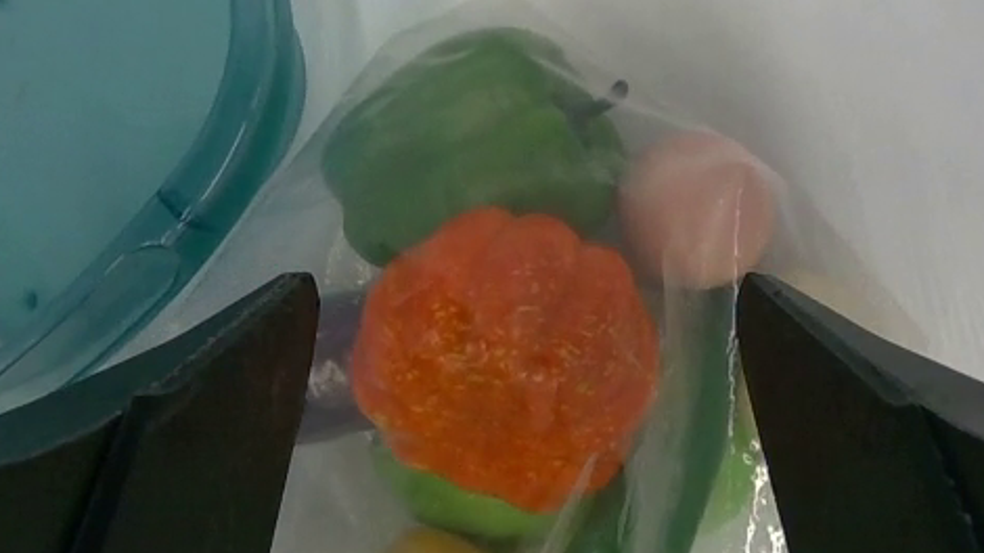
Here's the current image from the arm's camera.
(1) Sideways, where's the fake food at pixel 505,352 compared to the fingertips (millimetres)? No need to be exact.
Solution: left by 5
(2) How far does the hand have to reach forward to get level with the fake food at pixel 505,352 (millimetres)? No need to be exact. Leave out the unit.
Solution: 17
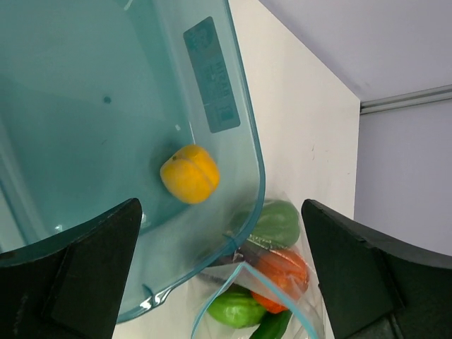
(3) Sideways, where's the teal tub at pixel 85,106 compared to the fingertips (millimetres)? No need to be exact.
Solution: left by 140
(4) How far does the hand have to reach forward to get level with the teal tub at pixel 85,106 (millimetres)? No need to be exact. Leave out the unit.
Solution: 143
